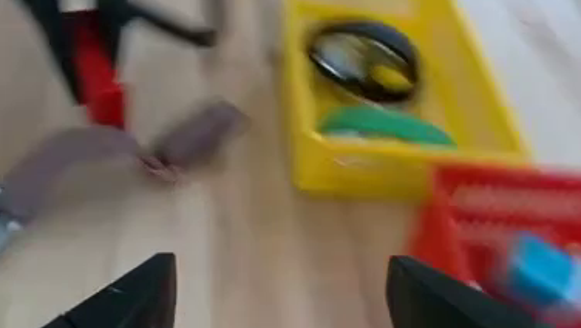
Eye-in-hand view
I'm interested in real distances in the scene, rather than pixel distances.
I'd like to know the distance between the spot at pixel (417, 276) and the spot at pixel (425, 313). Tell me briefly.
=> About 0.8 centimeters.
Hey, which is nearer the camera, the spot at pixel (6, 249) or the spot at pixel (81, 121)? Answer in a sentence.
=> It looks like the spot at pixel (6, 249) is nearer.
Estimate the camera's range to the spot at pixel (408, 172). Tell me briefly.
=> Depth: 25.1 centimeters.
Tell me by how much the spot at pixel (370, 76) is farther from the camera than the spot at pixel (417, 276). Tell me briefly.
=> About 22.8 centimeters further away.
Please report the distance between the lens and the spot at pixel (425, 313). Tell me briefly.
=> Looks like 9.0 centimeters.
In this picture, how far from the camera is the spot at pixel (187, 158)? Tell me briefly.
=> 26.5 centimeters or so.
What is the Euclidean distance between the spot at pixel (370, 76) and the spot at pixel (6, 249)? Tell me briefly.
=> About 22.8 centimeters apart.
